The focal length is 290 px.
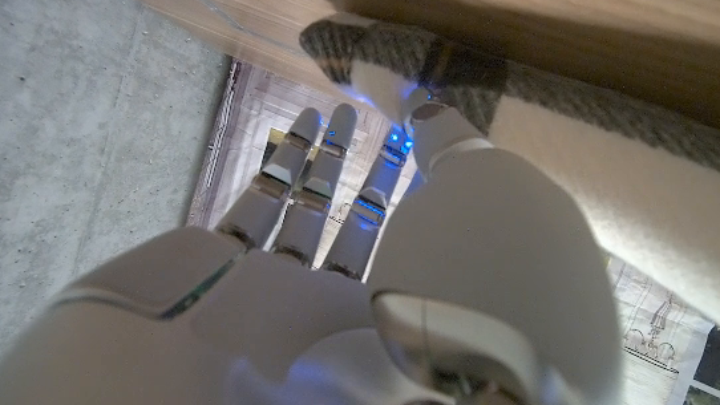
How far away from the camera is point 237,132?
652 millimetres

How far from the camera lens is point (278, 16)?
255 mm

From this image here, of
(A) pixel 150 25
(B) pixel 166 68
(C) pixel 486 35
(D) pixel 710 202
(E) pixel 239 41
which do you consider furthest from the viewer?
(B) pixel 166 68

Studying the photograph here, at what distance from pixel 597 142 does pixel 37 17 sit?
22.73 inches

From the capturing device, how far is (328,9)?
19.8 centimetres

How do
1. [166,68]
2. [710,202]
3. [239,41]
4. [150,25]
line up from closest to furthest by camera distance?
[710,202]
[239,41]
[150,25]
[166,68]

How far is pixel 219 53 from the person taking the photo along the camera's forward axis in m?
0.660

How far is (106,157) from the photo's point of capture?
51.0 cm

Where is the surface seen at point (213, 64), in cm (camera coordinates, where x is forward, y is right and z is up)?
(64.8, -32.1, 28.0)

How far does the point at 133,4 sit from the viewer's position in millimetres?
455

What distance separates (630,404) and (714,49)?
69.3 cm

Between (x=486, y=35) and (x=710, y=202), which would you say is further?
(x=486, y=35)

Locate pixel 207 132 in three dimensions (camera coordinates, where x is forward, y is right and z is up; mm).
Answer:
(691, -355, 152)

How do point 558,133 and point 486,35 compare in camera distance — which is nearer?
point 558,133

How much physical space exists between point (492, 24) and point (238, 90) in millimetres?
621

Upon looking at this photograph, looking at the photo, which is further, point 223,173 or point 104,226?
point 223,173

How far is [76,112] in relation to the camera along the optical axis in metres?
0.441

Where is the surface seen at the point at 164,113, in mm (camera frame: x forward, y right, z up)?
(581, -384, 161)

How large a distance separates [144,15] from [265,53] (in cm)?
22.4

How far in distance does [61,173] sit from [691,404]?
1.104m

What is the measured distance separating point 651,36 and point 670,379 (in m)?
0.704

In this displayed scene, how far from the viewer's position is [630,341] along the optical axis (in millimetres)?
536

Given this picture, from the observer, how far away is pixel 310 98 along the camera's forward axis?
2.022ft
